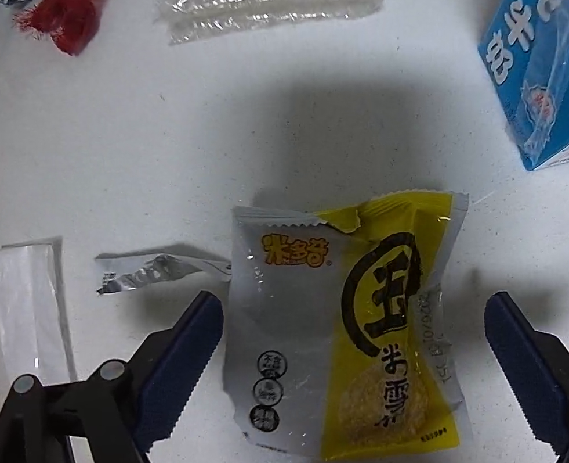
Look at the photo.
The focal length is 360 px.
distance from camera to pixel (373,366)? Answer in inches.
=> 4 in.
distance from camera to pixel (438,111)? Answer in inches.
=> 5 in.
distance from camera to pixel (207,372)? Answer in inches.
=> 5 in.
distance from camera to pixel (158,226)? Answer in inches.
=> 6 in.
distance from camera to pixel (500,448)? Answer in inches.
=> 4 in.
